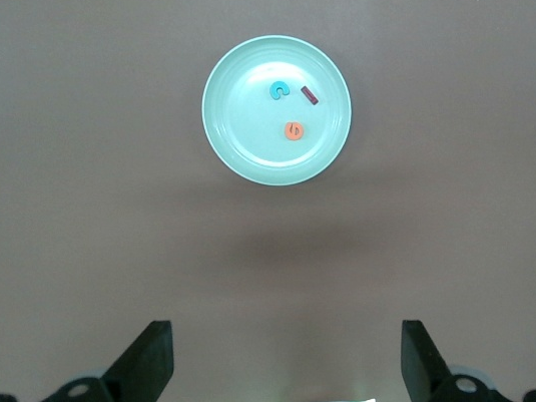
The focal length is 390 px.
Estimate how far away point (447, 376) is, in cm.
11.2
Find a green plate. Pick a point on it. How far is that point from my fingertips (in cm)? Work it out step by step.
Where the fingertips would meet: pixel (288, 328), depth ≈ 16.4 cm
Green plate: pixel (247, 116), depth ≈ 53.0 cm
Forward = object depth - fingertip depth = 53.0 - 16.4 = 36.6 cm
Right of the fingertips ≈ -7.8 cm
Down from the fingertips ≈ -15.1 cm
Distance = sqrt(forward^2 + right^2 + down^2) = sqrt(36.6^2 + (-7.8)^2 + (-15.1)^2) = 40.4 cm
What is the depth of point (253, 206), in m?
0.568
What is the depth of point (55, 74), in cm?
51.4
